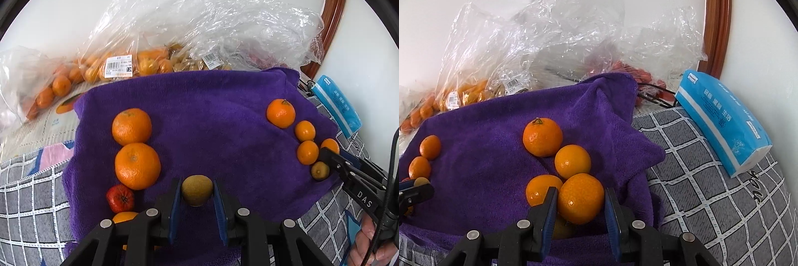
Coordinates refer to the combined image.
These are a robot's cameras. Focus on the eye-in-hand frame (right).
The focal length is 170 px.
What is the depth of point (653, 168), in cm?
16.9
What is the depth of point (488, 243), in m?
0.061
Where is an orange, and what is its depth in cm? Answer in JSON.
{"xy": [581, 198], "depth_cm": 10.3}
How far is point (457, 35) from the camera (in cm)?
20.8
